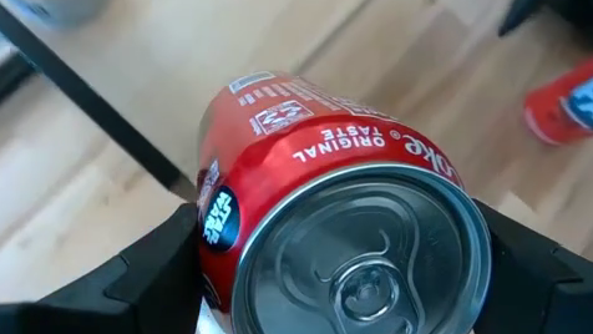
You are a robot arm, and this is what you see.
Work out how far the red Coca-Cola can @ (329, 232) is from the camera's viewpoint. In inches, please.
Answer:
~3.1 in
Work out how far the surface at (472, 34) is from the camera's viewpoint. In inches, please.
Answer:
~16.9 in
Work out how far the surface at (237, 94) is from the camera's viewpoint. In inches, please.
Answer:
~5.1 in
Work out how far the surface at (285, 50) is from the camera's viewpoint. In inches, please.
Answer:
~9.4 in
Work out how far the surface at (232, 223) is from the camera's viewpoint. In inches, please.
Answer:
~3.0 in
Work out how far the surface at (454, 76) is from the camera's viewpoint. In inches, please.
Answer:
~16.4 in
